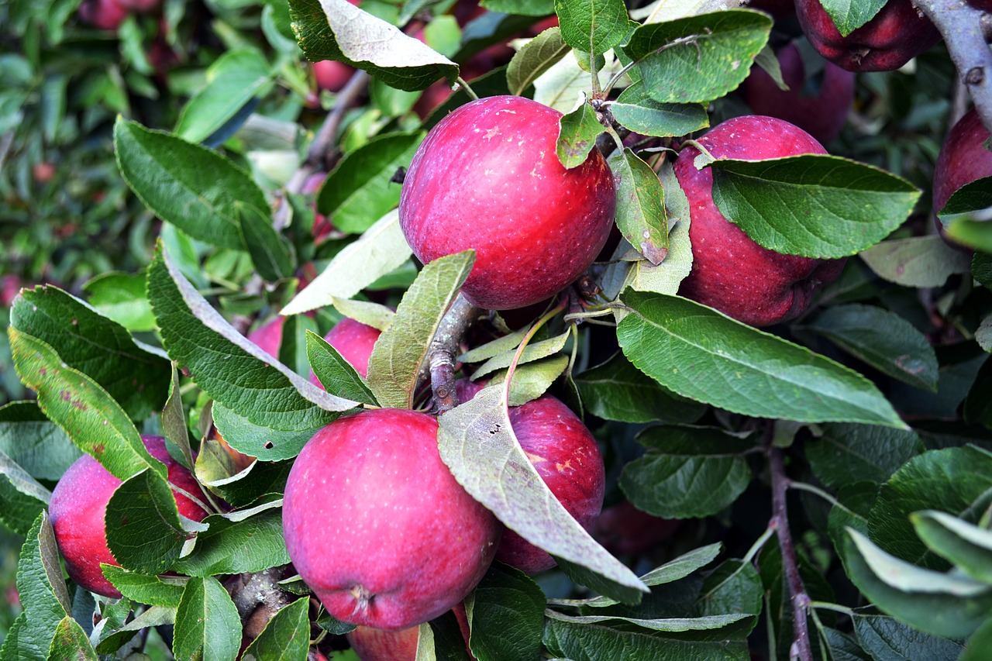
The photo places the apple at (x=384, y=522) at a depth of 14 inches.
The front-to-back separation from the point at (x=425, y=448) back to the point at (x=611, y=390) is 4 inches.
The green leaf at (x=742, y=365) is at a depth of 14 inches.
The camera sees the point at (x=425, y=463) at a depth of 14 inches.
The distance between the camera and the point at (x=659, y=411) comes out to 18 inches.
